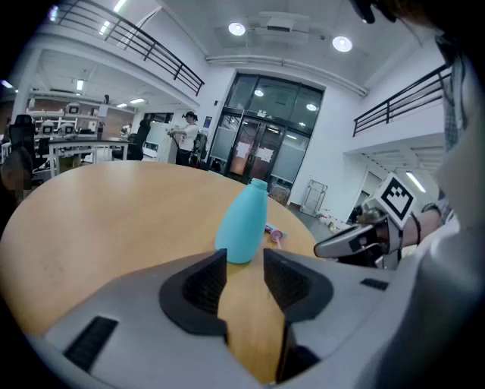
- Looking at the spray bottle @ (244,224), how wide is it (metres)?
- 0.076 m
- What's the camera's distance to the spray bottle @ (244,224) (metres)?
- 0.195 m
